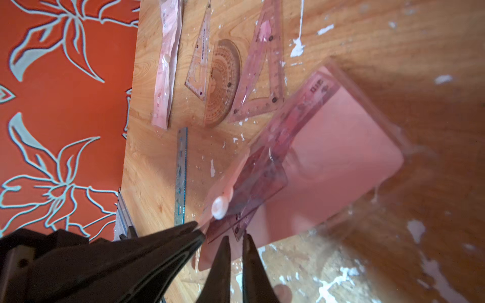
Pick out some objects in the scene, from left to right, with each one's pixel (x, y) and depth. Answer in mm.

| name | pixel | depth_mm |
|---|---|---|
| pink plastic packet | [171, 10] | 295 |
| pink triangle ruler | [196, 80] | 243 |
| pink triangle ruler | [267, 37] | 153 |

